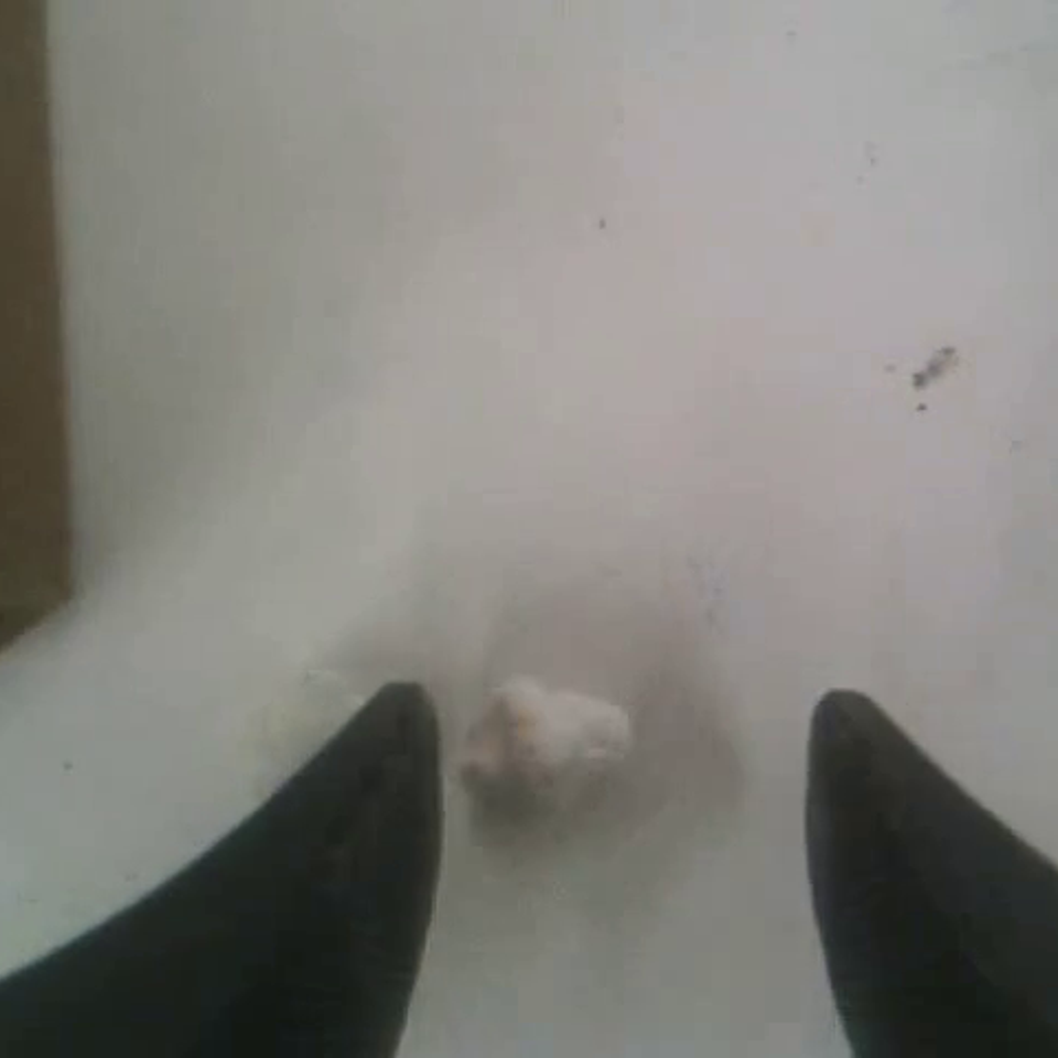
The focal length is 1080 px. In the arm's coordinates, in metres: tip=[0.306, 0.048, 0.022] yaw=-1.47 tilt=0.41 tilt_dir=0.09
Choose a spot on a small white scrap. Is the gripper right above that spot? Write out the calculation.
Small white scrap: pixel (543, 748)
Spot straight below the gripper: (613, 737)
Gap right in the image ~ -0.009 m
Gap up in the image ~ -0.001 m
Image right, in the arm's axes = (cos(yaw), sin(yaw)) = (cos(-1.47), sin(-1.47)) = (0.101, -0.995)
Image up, in the arm's axes = (-sin(yaw), cos(yaw)) = (0.995, 0.101)
Move = gap right * image right + gap up * image up = -0.009 * (0.101, -0.995) + (-0.001) * (0.995, 0.101) = (-0.002, 0.009) m
Goal = tip + move = (0.306, 0.048) + (-0.002, 0.009) = (0.304, 0.057) m
Distance to move = sqrt((-0.002)**2 + 0.009**2) = 0.009 m
Lined up (within 0.02 m)? 0.009 < 0.02, so yes
